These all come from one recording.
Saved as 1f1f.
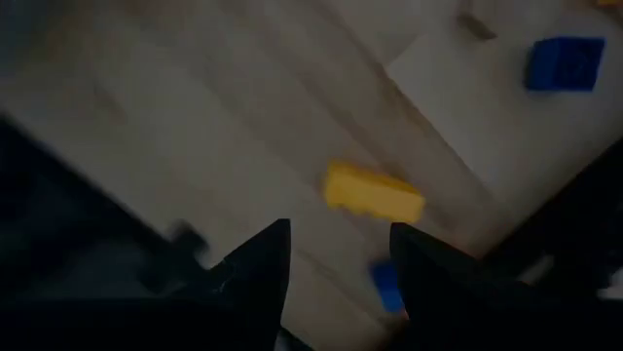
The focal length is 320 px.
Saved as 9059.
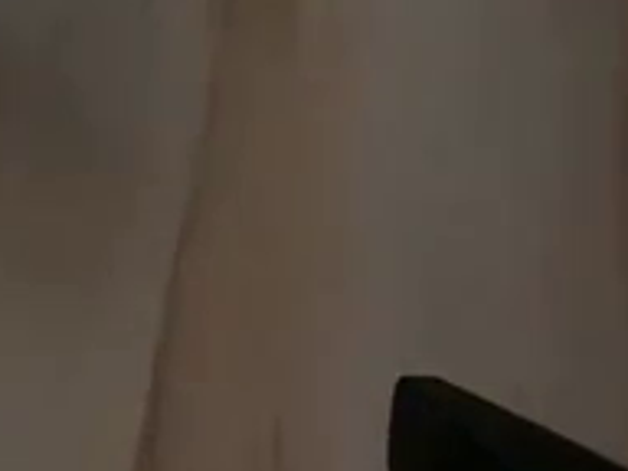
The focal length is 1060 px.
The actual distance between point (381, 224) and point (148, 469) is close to 0.093 metres.
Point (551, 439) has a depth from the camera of 0.094 metres.
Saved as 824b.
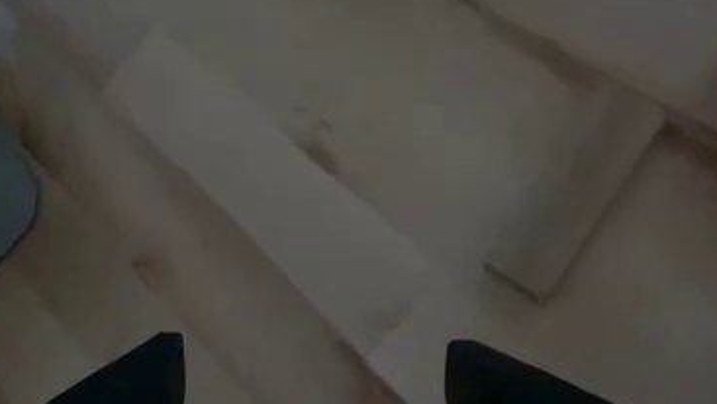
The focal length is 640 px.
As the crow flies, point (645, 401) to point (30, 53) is 0.333 metres.
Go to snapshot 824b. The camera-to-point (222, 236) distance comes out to 0.278 metres.
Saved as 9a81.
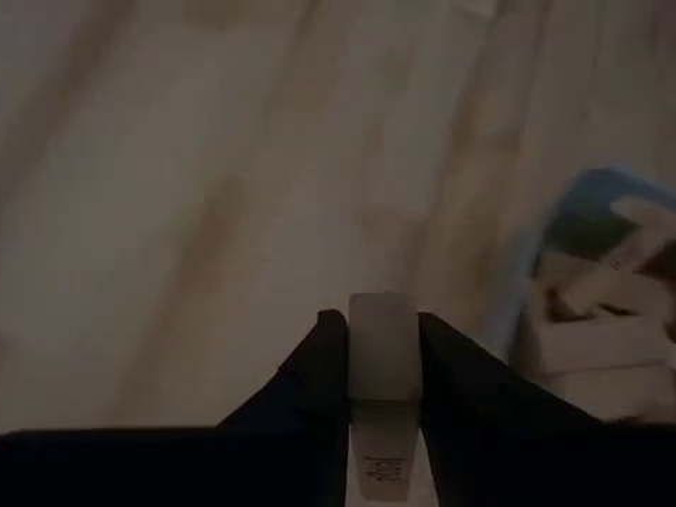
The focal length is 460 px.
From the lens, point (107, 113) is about 0.307 metres away.
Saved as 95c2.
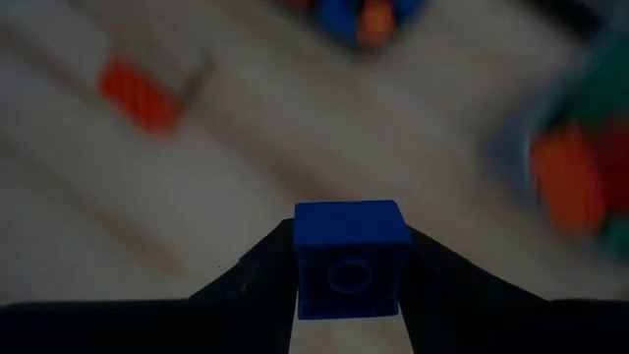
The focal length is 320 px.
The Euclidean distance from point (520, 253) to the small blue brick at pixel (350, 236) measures 0.287 metres.
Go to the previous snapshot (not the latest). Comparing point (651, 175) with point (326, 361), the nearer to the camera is point (326, 361).
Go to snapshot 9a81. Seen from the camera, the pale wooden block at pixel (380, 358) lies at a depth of 0.087 metres.
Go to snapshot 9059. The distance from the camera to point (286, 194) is 0.279 metres.
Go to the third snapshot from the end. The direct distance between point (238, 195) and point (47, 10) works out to 0.167 metres.
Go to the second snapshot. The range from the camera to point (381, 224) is 0.286 metres.
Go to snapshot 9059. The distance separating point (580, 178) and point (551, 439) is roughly 0.233 metres.
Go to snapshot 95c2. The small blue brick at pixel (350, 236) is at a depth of 0.081 metres.
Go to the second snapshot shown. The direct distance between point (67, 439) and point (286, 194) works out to 0.089 metres.
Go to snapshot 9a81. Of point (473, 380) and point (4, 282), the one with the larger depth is point (4, 282).
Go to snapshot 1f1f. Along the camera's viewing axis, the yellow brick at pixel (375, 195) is 0.200 metres out.
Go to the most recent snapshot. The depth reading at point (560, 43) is 0.293 metres.
